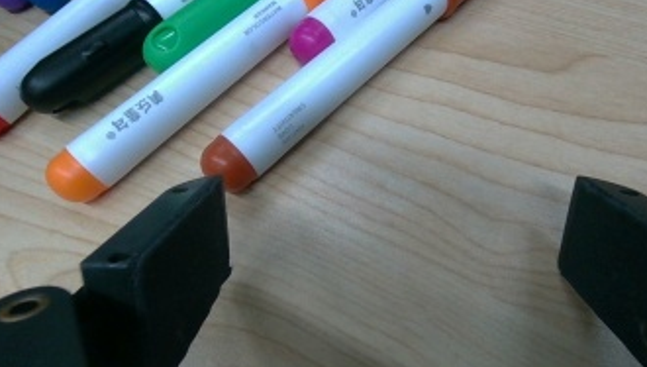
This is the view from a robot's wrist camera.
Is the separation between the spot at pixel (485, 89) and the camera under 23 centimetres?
yes

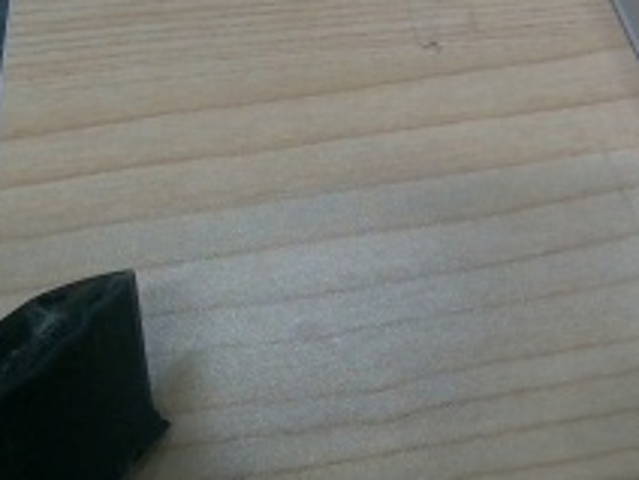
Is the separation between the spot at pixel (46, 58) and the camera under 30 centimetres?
yes

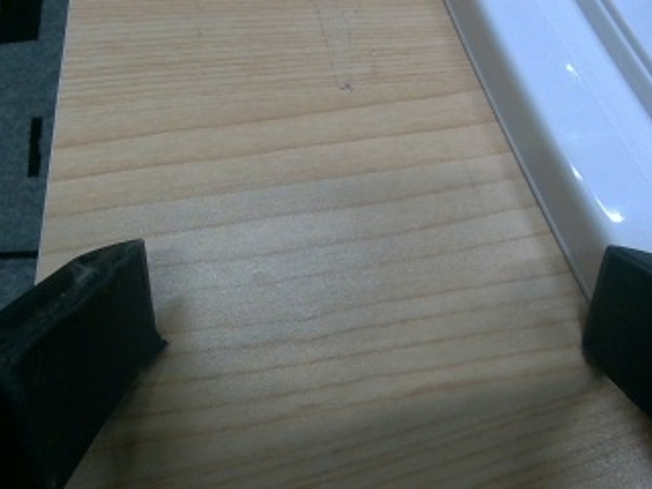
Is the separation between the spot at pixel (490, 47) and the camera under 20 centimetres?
yes

